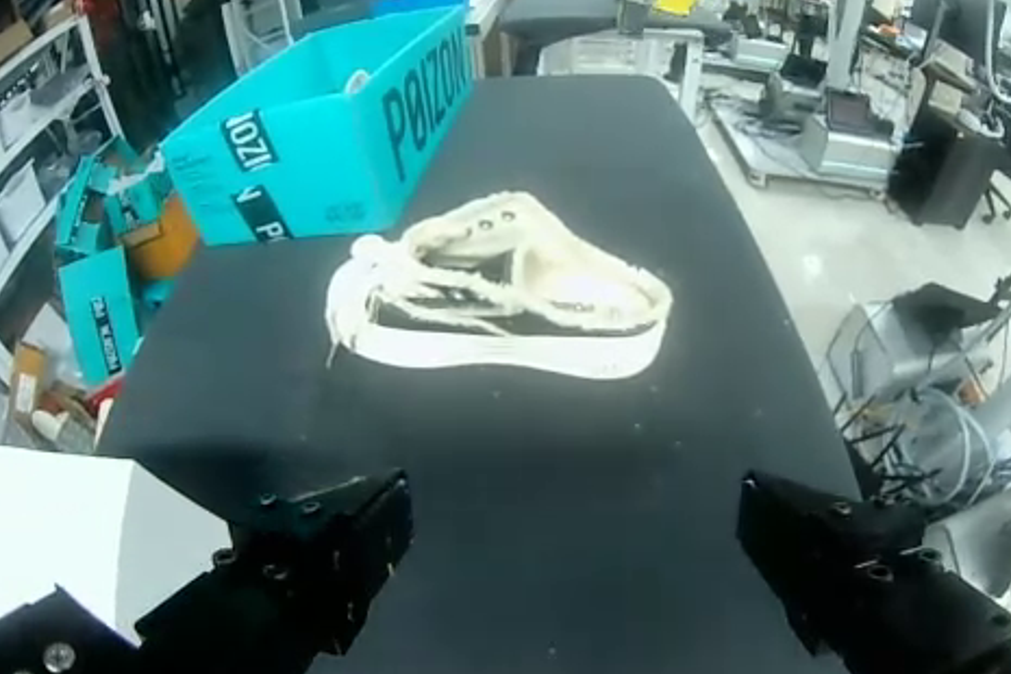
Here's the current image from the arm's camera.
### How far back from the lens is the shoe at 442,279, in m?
I'd say 0.274m.

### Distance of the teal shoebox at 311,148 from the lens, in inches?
The depth is 14.2in.

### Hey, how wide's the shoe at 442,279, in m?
0.118m or so.

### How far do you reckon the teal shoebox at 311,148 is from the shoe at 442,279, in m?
Around 0.224m, point to point.

